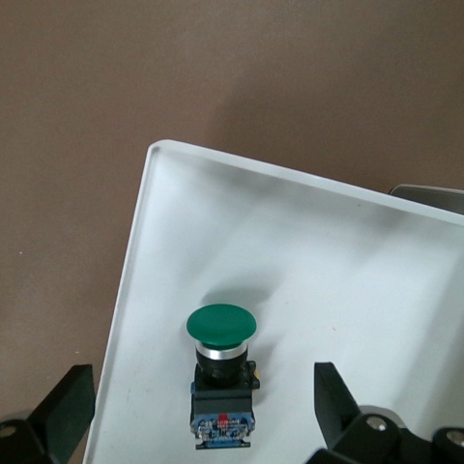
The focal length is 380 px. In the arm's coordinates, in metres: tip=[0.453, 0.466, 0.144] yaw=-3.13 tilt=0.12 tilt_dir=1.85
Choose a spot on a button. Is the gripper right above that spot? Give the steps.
Button: at (223, 371)
Spot straight below the gripper: (205, 327)
Gap right in the picture ~ 0.009 m
Gap up in the picture ~ -0.025 m
Picture right, in the arm's axes = (cos(yaw), sin(yaw)) = (cos(-3.13), sin(-3.13)) = (-1.000, -0.012)
Picture up, in the arm's axes = (-sin(yaw), cos(yaw)) = (0.012, -1.000)
Move = gap right * picture right + gap up * picture up = 0.009 * (-1.000, -0.012) + (-0.025) * (0.012, -1.000) = (-0.009, 0.025) m
Target = tip + move = (0.453, 0.466) + (-0.009, 0.025) = (0.444, 0.491) m
Length of the move = sqrt((-0.009)**2 + 0.025**2) = 0.027 m
Lined up (within 0.02 m)? 0.027 >= 0.02, so no
